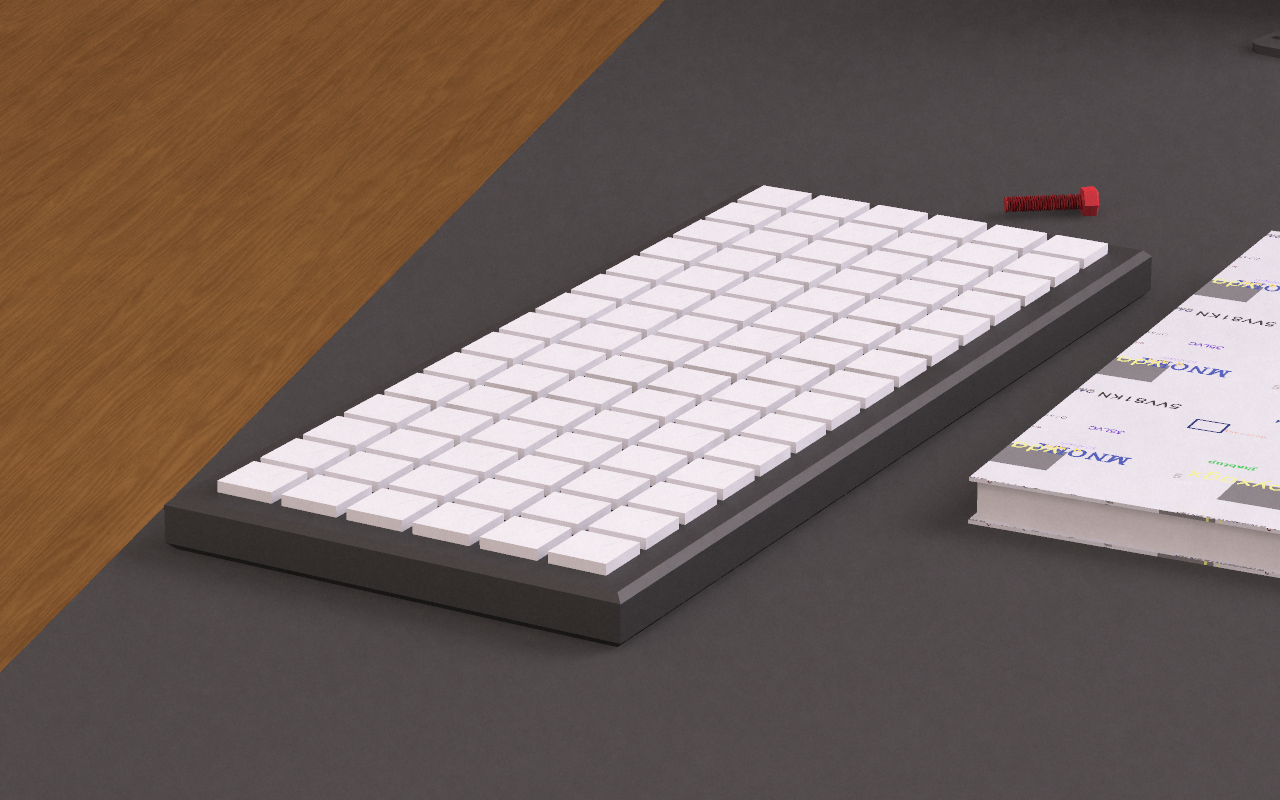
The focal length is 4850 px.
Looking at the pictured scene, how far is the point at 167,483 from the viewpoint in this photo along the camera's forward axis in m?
3.29

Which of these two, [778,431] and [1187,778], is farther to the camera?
[778,431]

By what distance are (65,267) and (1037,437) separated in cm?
255.5

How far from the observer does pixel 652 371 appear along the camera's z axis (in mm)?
1271

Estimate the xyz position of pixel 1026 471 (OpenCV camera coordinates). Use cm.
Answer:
(9.7, 1.8, 121.4)

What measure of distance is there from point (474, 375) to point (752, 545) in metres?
0.12

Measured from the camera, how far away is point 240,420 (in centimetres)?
340.8

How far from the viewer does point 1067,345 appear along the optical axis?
1.34 m

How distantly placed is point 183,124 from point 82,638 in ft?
9.76

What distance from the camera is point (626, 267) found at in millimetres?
1353

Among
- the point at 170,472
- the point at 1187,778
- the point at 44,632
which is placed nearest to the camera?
the point at 1187,778

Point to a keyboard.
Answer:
[661,412]

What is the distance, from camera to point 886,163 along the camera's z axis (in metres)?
1.50

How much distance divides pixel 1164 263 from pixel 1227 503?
22.7 cm

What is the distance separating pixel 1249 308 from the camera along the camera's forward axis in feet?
4.37

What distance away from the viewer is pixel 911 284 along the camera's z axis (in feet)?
4.39

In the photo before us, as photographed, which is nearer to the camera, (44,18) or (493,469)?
(493,469)

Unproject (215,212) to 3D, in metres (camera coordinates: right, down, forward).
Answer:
(-0.338, -0.149, 3.863)
